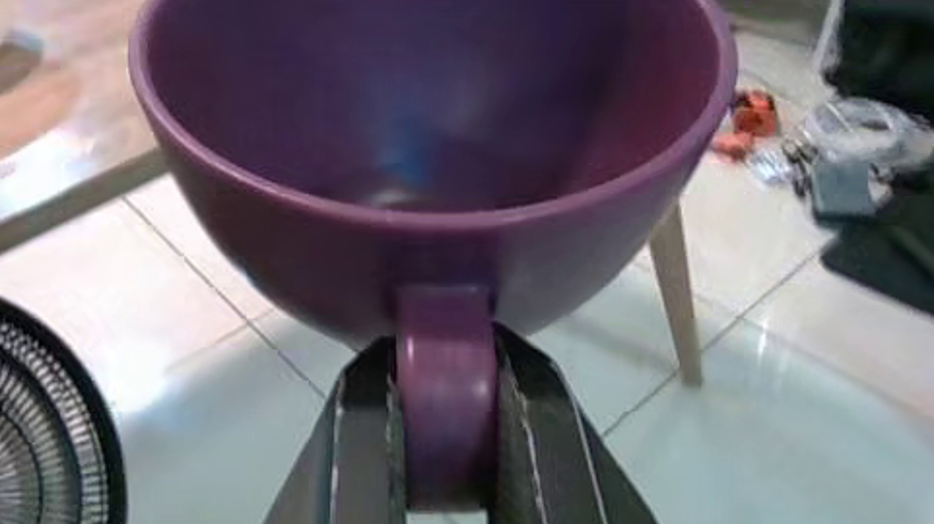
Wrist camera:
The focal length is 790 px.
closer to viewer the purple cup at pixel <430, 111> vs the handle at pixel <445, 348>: handle
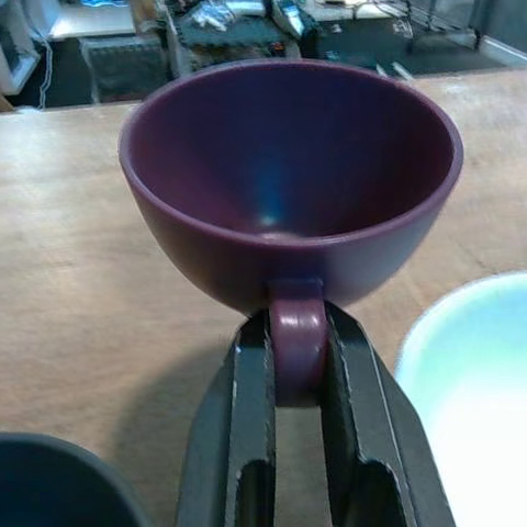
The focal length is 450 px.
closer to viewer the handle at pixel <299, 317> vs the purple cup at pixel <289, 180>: handle
